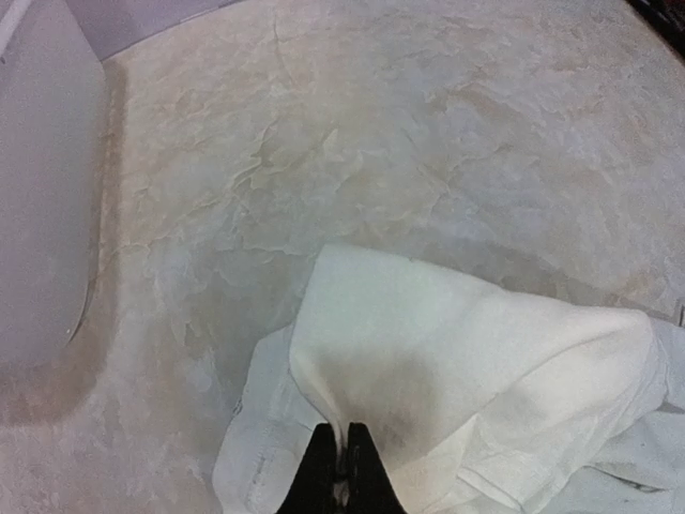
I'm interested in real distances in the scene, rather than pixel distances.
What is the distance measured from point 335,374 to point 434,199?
14.7 centimetres

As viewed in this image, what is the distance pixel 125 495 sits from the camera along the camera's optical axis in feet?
0.57

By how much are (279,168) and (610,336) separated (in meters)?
0.21

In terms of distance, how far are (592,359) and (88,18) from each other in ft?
1.62

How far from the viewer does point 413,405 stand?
10.3 centimetres

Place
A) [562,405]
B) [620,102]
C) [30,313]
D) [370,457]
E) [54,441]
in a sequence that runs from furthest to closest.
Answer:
1. [620,102]
2. [54,441]
3. [30,313]
4. [562,405]
5. [370,457]

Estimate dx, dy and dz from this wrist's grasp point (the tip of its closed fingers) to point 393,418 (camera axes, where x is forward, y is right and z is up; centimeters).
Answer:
(1.1, 1.6, 0.1)

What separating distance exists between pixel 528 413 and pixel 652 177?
9.36 inches

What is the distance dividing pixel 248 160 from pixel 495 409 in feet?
0.69

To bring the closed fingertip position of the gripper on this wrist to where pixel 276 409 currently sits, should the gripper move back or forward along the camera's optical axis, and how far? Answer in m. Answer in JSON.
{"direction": "forward", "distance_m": 0.092}

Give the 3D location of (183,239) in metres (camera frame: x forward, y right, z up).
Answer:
(0.224, -0.103, 0.008)

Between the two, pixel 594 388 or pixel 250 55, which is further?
pixel 250 55

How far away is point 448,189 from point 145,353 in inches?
8.68

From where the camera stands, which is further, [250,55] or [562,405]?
[250,55]

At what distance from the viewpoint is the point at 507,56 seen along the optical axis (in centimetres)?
26.0

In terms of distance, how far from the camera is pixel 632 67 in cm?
25.5

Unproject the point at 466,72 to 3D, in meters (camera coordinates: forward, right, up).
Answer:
(0.254, 0.101, 0.142)

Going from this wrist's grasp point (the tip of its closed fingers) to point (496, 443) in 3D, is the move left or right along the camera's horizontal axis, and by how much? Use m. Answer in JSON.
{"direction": "right", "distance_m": 0.067}

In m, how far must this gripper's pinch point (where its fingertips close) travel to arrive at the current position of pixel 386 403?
0.02

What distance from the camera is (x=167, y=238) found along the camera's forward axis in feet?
0.74

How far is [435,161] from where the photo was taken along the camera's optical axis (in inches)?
9.05

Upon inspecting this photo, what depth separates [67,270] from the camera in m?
0.19

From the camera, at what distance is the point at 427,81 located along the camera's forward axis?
25.2 cm

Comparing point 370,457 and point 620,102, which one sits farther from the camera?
point 620,102

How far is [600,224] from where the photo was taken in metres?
0.21

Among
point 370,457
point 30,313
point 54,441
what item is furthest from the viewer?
point 54,441

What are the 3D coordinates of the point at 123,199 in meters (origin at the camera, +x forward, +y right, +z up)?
(0.238, -0.162, 0.038)
